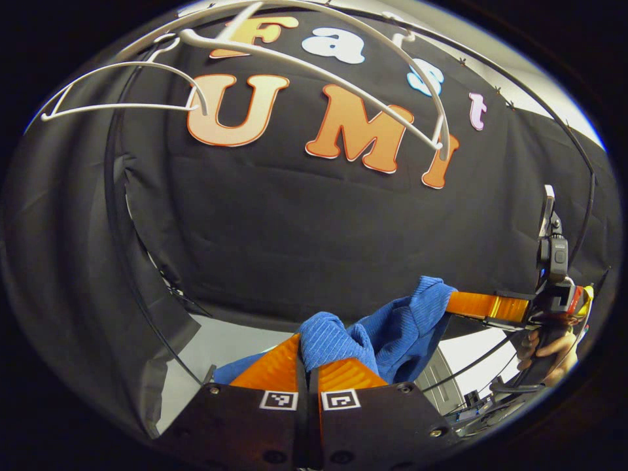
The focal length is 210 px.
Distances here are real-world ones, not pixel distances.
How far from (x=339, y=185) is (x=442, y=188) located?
0.43 meters

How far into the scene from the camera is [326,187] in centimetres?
69.1

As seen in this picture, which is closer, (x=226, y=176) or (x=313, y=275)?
(x=226, y=176)

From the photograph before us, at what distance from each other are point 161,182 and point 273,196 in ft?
1.47

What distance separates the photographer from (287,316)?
1029 millimetres

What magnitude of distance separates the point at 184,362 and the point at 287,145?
116.7 centimetres

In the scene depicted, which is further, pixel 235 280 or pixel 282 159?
pixel 235 280

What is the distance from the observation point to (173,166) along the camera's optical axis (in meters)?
0.58

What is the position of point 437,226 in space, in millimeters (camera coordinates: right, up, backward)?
(539, 48, -800)

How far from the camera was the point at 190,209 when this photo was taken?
26.87 inches

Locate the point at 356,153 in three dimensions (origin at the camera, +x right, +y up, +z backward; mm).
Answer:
(143, 308, -634)

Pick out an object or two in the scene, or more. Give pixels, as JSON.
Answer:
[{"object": "blue knit garment", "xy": [388, 330]}]

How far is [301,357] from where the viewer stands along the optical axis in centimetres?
10.0

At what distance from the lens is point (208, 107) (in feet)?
1.55

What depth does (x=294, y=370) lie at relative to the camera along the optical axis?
0.09 meters

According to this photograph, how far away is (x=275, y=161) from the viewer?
0.62 meters

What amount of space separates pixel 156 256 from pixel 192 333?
0.52 meters

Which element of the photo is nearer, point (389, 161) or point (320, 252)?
point (389, 161)
